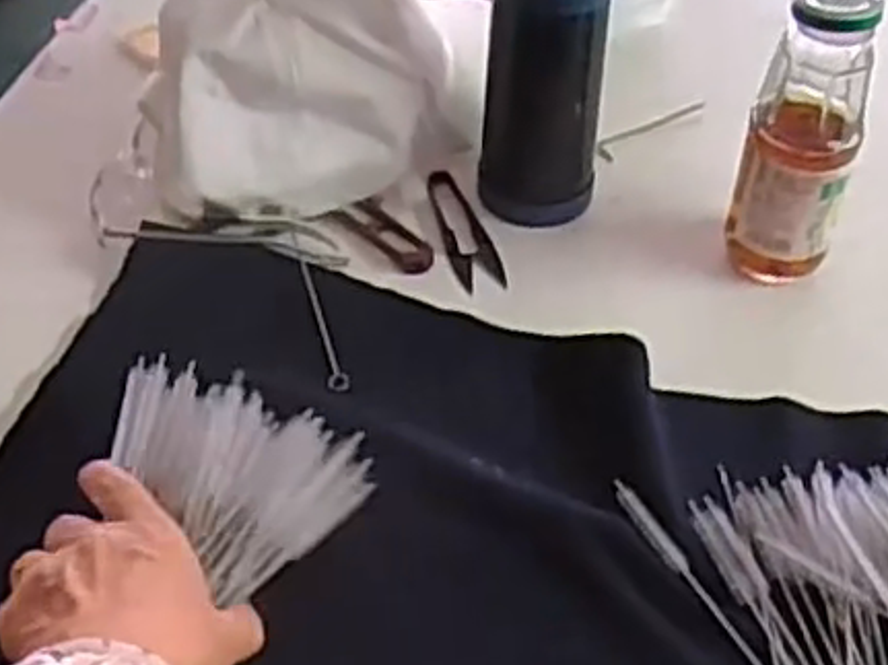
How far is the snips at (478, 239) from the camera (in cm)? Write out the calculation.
Endpoints: (429, 175), (472, 290)
True size ≈ 7.2 cm
Apparent size = sqrt((472 - 429)^2 + (290 - 175)^2) = 123 px
Focal length ≈ 1280 px
Distance from the camera = focal length * true size / apparent size = 1280 * 7.2 / 123 = 74.9 cm
